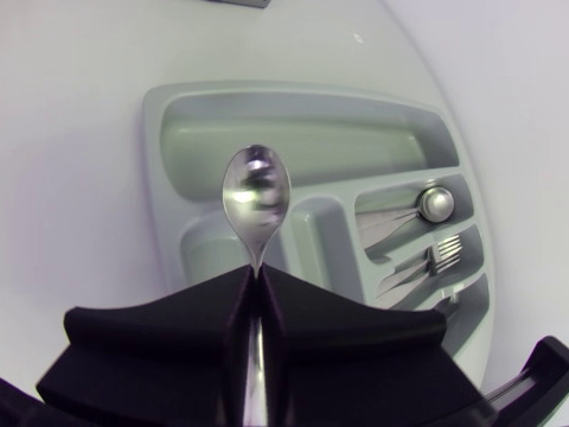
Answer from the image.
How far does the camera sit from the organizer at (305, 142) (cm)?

23.7 cm

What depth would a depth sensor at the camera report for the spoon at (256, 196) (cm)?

10.2 cm

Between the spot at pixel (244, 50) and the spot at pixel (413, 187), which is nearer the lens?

The spot at pixel (244, 50)

